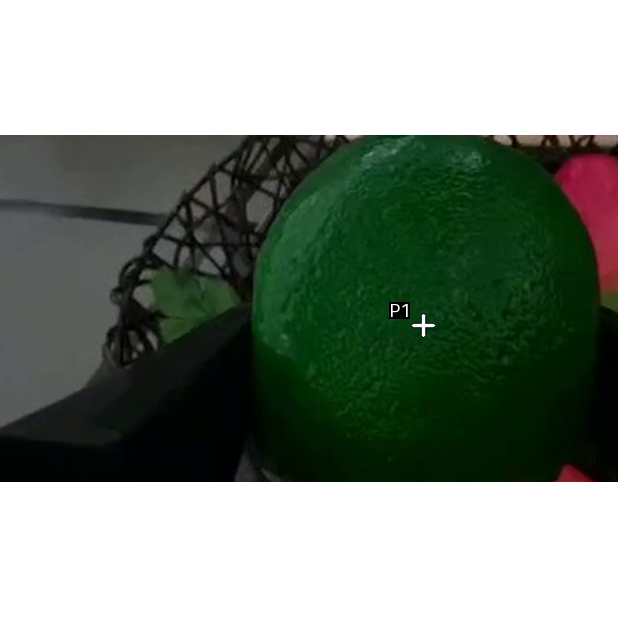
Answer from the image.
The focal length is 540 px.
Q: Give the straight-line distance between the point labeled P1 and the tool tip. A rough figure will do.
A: Around 31 millimetres to the point labeled P1.
